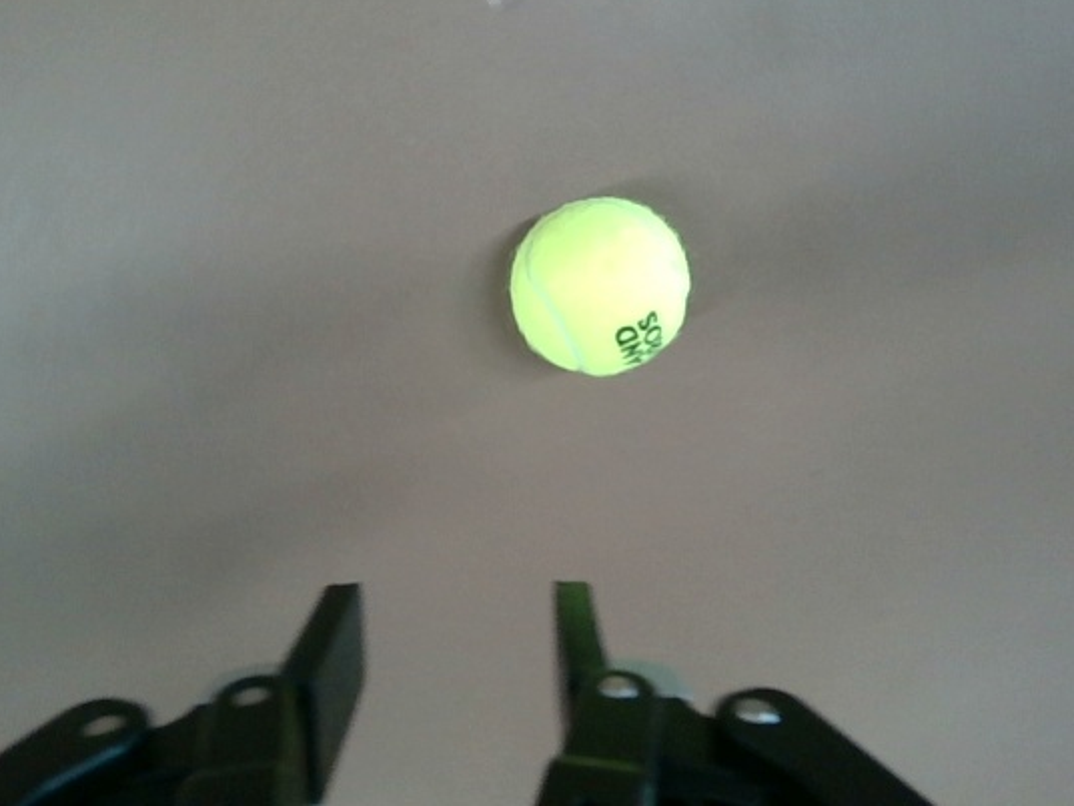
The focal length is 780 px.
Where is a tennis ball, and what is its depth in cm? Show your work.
Position in the image: (600, 287)
Endpoints: (509, 286), (690, 286)
Size in pixels = 690 - 509 = 181 px
Real size ≈ 6.7 cm
Depth = focal length · real size / size in pixels = 780 · 6.7 / 181 = 28.9 cm
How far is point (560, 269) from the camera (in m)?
0.277
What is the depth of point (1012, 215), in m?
0.339
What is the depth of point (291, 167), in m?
0.309
